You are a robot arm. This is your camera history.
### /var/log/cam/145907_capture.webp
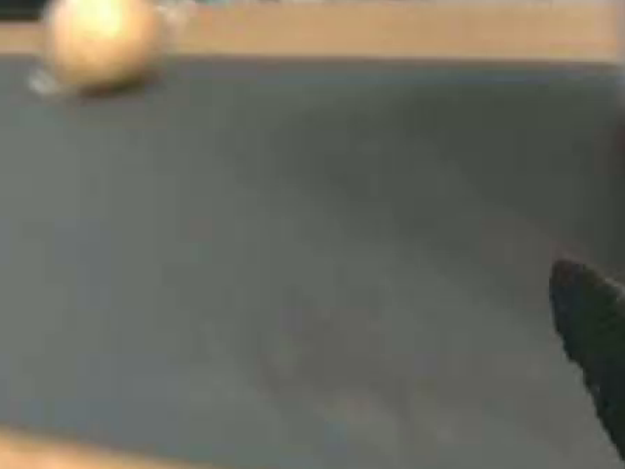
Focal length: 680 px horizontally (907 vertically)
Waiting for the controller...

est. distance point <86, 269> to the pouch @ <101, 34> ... 211 mm.
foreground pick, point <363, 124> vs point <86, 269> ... Point <86, 269>.
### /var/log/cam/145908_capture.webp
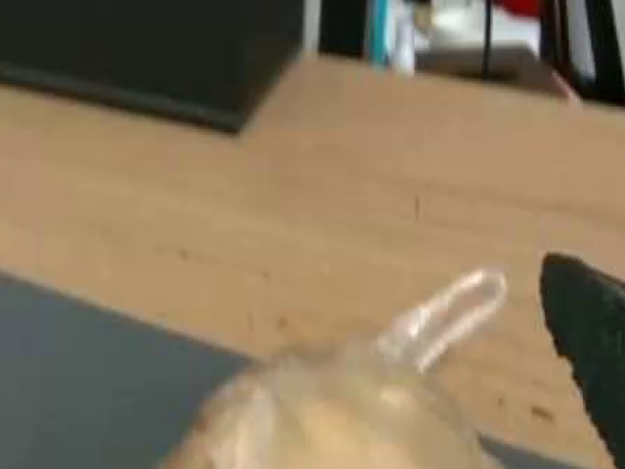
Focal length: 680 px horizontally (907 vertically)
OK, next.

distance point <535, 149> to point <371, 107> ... 85 mm.
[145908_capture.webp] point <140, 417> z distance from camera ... 207 mm.
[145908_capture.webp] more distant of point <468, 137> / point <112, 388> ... Point <468, 137>.
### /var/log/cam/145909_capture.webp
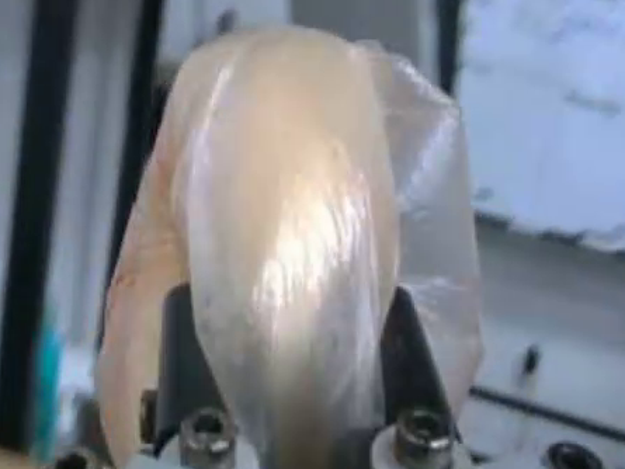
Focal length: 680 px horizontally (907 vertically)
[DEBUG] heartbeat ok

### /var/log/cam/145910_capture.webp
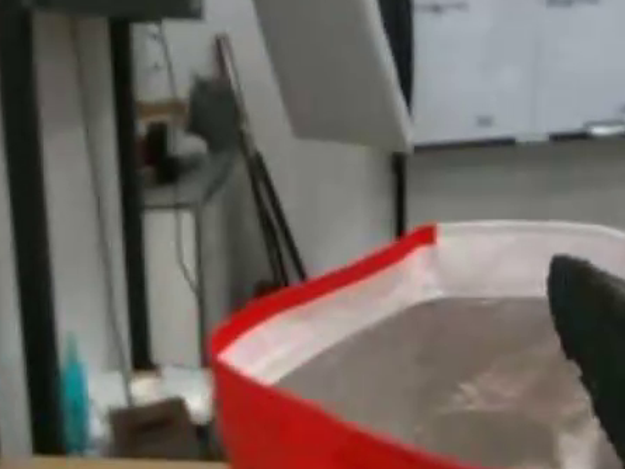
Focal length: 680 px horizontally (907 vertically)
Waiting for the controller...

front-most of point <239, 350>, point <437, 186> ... Point <239, 350>.
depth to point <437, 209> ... 3048 mm.
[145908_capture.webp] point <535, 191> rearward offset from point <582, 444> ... 110 mm.
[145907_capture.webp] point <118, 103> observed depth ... 465 mm.
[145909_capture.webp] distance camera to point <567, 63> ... 2687 mm.
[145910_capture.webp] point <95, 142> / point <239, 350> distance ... 1276 mm.
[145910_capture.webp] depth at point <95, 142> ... 1473 mm.
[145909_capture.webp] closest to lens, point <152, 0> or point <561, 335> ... Point <152, 0>.
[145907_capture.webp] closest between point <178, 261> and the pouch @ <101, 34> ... Point <178, 261>.
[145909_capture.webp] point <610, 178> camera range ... 2752 mm.
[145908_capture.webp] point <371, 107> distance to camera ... 383 mm.
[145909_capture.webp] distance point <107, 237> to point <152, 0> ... 385 mm.
